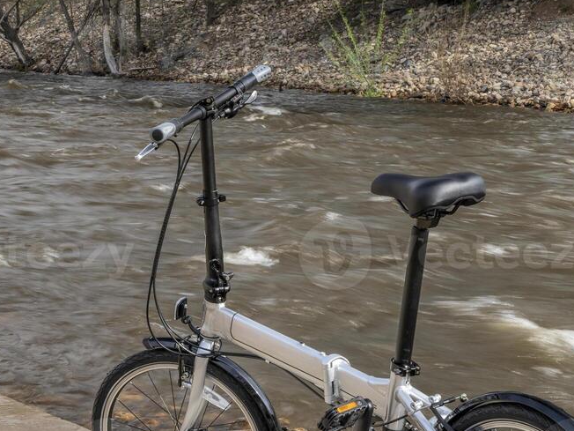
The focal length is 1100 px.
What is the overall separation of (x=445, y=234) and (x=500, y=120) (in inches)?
320

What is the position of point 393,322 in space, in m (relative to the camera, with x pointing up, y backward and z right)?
(-0.71, -7.44, 0.71)

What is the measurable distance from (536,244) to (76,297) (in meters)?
4.34

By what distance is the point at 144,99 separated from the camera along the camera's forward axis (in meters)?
20.7

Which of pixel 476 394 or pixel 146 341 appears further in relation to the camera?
pixel 476 394

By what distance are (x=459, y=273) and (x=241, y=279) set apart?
68.5 inches

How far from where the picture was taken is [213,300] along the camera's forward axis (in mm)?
3799

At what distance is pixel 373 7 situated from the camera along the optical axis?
26240 millimetres

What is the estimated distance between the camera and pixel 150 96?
70.8ft

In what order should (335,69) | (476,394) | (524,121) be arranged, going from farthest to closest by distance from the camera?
(335,69) > (524,121) > (476,394)

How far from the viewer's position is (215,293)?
3786mm

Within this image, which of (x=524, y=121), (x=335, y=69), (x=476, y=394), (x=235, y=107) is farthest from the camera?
(x=335, y=69)

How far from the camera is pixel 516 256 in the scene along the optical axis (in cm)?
938

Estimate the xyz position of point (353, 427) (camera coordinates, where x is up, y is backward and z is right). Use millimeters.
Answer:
(-678, -3524, 212)

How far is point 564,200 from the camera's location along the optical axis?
11.9m

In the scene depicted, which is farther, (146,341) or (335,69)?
(335,69)

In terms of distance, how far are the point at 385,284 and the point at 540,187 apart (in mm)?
4703

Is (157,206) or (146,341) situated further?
(157,206)

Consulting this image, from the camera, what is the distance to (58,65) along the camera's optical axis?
1096 inches

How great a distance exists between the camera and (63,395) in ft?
18.1

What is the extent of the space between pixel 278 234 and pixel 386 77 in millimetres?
12781

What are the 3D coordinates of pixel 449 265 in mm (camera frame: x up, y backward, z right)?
(-408, -9017, 1293)

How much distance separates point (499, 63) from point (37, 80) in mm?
10548
